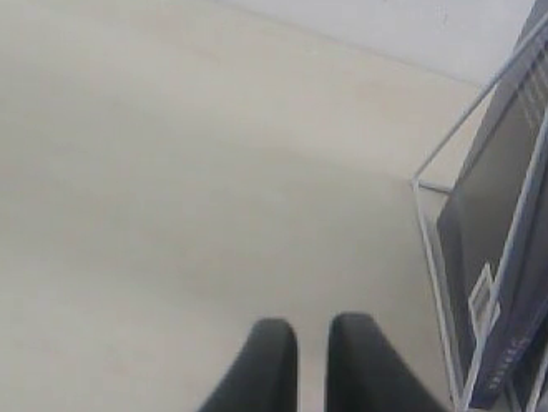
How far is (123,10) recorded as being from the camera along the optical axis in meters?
0.617

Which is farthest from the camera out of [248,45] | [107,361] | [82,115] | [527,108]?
[248,45]

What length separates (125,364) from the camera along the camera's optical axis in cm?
35.4

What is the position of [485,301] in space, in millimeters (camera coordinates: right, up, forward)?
(103, -46, 394)

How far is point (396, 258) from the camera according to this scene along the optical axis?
0.467 meters

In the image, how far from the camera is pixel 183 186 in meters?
0.462

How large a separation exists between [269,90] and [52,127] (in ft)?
0.560

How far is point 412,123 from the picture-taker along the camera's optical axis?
61.2cm

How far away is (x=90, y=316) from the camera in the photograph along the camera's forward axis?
14.59 inches

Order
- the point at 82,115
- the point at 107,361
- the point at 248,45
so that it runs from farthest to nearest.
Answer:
1. the point at 248,45
2. the point at 82,115
3. the point at 107,361

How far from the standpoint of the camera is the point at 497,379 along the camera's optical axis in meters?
0.380

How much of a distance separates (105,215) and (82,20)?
0.706ft

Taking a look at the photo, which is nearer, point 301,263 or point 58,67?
point 301,263

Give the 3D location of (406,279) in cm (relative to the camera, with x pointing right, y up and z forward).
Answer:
(7.4, -4.1, 45.4)

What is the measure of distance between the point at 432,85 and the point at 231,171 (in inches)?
10.12

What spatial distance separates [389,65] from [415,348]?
32.7 cm

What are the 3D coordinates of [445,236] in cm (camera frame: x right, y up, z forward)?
(10.2, -1.8, 48.2)

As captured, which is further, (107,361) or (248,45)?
(248,45)

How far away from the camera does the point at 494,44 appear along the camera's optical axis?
68.0 centimetres

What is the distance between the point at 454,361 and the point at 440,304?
41 millimetres

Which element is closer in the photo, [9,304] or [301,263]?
[9,304]

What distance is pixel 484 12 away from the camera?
665 millimetres
